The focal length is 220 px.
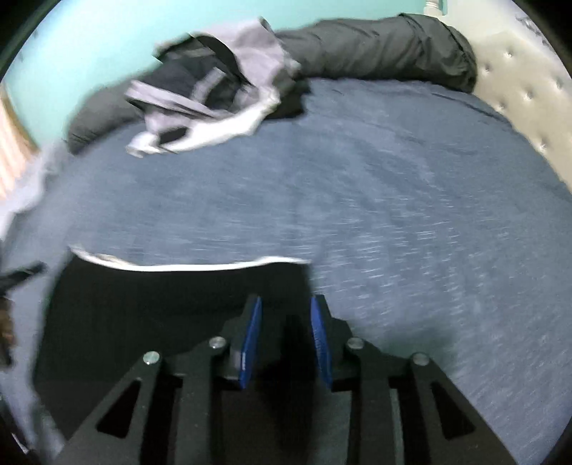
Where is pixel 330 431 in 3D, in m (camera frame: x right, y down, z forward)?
(0.032, 0.141, 0.128)

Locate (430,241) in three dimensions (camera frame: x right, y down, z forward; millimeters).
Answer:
(154, -9, 209)

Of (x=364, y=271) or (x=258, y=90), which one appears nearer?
(x=364, y=271)

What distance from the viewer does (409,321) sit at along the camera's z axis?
17.0 cm

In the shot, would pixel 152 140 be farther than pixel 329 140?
Yes

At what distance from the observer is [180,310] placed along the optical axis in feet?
0.643

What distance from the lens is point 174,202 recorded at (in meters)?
0.302

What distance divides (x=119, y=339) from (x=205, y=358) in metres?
0.206

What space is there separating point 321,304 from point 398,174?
0.249m

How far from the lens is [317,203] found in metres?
0.261

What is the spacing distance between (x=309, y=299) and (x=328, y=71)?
0.657m

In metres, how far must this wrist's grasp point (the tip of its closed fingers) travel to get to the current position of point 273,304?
0.059

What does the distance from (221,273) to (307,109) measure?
1.313 ft

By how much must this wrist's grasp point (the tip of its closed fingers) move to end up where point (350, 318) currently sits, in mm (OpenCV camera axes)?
(52, 24, 54)

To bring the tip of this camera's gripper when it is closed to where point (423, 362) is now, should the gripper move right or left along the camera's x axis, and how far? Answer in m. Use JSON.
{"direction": "right", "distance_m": 0.047}

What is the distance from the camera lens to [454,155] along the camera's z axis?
28.0 cm

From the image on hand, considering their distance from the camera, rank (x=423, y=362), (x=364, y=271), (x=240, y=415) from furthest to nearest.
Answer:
(x=364, y=271), (x=240, y=415), (x=423, y=362)

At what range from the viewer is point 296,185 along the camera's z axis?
283 millimetres

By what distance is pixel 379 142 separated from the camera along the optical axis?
317mm

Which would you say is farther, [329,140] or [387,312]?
[329,140]

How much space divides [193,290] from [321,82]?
63.0 cm

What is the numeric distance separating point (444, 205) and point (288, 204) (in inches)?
8.01

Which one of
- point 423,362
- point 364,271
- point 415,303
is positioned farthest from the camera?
point 364,271

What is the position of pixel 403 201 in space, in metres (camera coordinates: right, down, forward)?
(0.139, -0.059, 0.244)

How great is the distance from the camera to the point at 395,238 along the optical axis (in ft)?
0.715

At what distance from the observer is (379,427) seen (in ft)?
0.135

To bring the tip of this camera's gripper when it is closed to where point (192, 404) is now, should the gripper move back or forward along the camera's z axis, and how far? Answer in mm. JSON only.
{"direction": "back", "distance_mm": 81}
